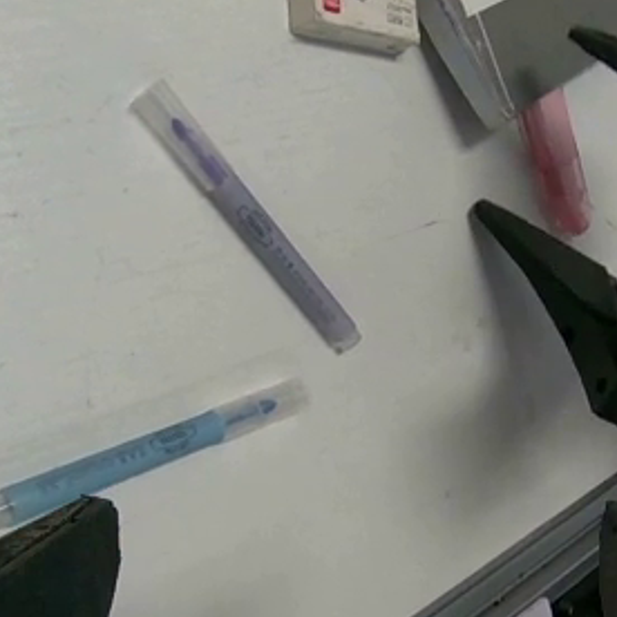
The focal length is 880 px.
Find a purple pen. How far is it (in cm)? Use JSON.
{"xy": [157, 106], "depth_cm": 29.5}
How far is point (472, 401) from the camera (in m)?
0.403
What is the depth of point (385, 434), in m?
0.369
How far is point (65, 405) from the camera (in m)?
0.280
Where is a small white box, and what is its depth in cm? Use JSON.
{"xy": [354, 1], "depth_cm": 33.8}
